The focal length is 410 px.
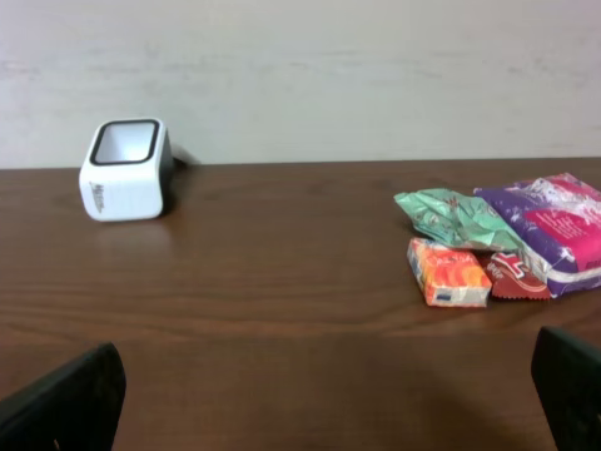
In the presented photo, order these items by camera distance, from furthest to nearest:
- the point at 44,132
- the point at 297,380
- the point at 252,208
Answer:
the point at 44,132
the point at 252,208
the point at 297,380

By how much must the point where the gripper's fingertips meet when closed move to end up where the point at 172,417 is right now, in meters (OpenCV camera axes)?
(-0.087, 0.091, 0.173)

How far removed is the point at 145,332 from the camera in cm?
33.3

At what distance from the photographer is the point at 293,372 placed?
0.963ft

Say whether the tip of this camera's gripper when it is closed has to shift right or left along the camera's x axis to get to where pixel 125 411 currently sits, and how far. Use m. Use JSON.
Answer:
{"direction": "left", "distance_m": 0.119}

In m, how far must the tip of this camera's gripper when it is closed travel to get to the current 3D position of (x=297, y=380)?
0.207

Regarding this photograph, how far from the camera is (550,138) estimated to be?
586 millimetres

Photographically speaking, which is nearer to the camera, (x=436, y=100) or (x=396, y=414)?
(x=396, y=414)

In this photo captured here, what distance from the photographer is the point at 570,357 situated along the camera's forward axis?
8.0cm

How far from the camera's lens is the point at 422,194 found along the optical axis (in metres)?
0.394

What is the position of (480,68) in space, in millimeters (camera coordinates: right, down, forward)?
(244, -213, 538)

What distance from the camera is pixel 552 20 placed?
0.506 meters

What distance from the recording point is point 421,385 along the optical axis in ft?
0.915

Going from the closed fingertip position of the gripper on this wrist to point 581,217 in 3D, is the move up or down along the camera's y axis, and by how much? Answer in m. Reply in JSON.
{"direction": "up", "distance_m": 0.042}

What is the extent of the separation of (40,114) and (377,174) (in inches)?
19.04

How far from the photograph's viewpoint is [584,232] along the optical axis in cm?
32.8

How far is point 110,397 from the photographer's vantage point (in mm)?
92

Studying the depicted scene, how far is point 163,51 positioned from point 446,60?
0.375 metres

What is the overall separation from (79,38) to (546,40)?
61.1 centimetres

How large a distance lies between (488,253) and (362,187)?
8.60 inches

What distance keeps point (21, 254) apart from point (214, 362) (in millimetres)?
271

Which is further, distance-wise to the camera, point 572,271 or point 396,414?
point 572,271

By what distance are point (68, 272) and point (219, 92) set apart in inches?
11.86

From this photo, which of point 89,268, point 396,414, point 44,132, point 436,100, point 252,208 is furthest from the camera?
point 44,132

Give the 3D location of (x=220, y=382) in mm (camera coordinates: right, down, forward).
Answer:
(-56, 111, 289)

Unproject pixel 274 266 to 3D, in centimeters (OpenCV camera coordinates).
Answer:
(-2.5, 4.0, 40.0)
